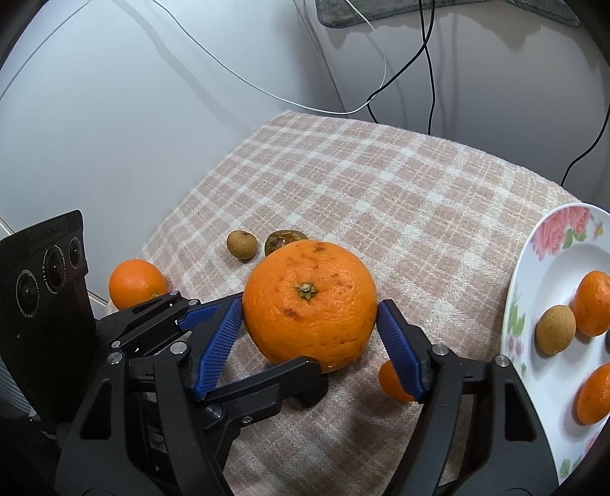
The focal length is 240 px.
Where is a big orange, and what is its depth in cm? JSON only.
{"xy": [310, 298], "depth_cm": 10.0}
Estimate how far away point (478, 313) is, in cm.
10.9
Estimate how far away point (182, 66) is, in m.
0.236
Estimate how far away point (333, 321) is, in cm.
9.6
